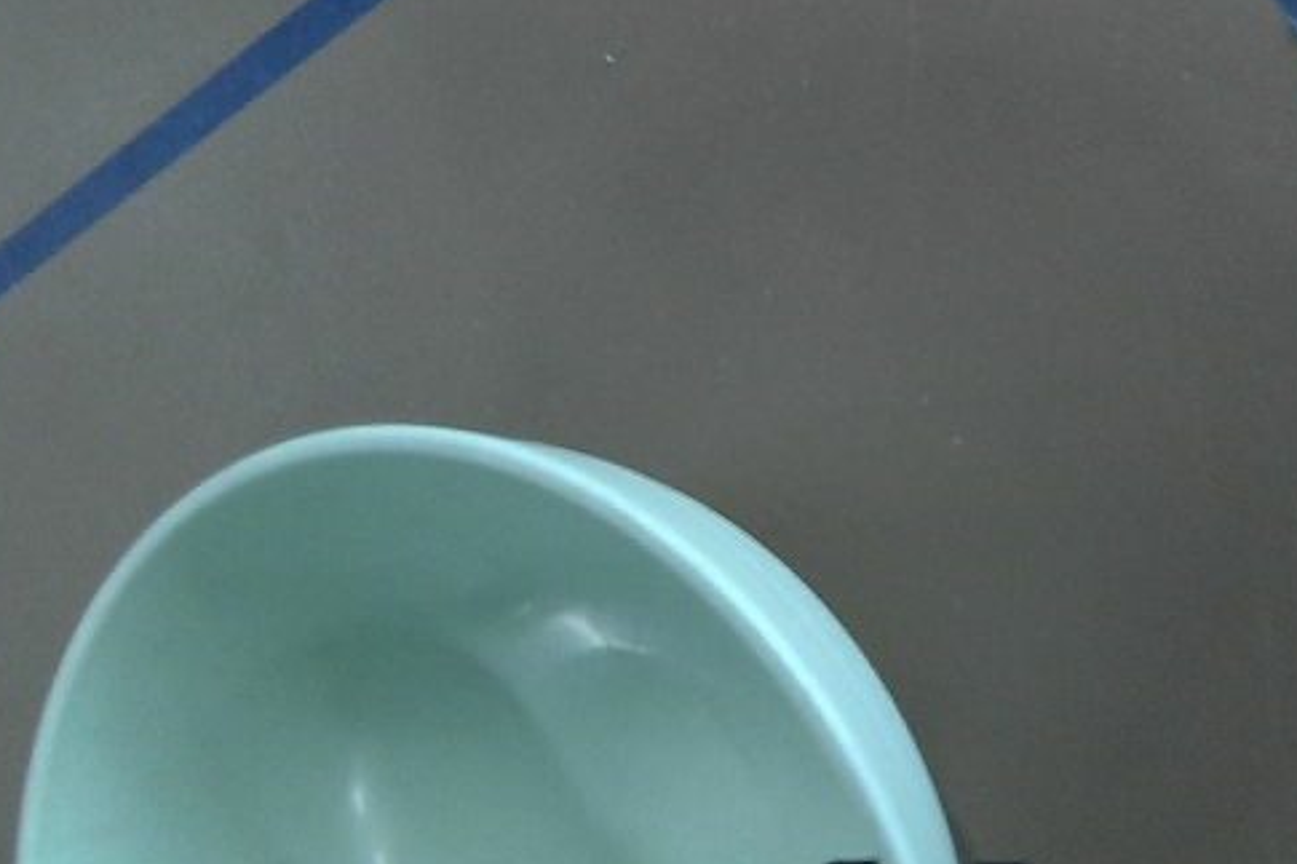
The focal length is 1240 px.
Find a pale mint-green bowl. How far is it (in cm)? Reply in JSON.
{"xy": [407, 672], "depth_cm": 19.5}
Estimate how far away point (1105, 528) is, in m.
0.171
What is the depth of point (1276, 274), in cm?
16.4
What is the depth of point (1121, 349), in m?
0.171
